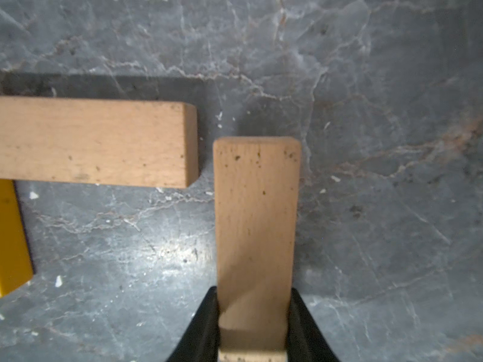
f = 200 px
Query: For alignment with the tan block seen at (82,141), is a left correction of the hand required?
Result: Yep
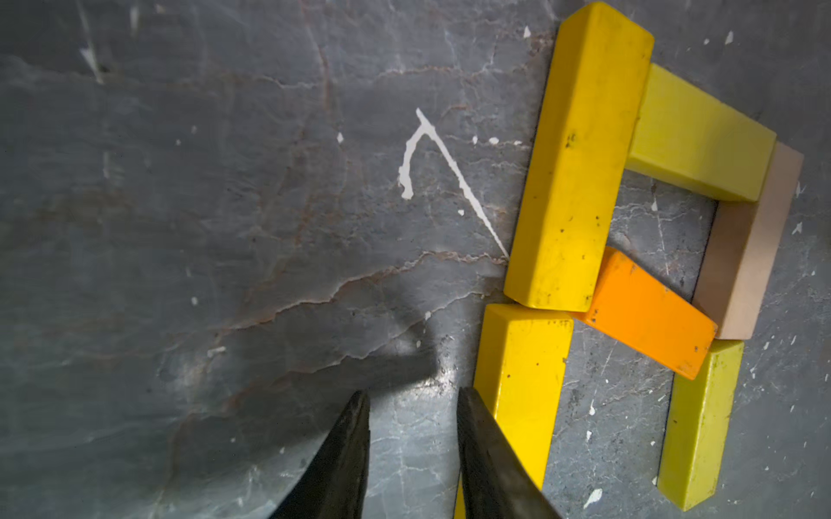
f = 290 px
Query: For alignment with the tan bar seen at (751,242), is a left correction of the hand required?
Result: Nope
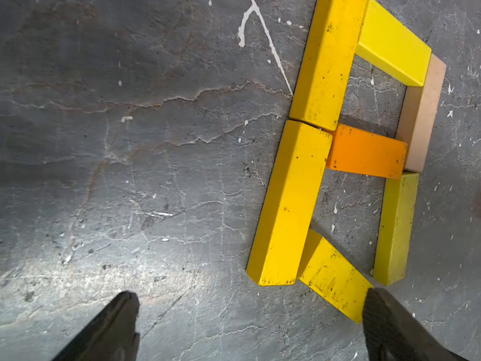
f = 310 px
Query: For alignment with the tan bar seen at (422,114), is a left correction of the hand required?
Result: Nope
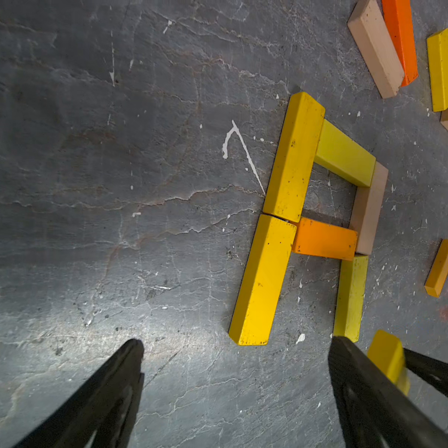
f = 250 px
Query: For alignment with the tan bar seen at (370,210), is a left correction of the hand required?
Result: Nope
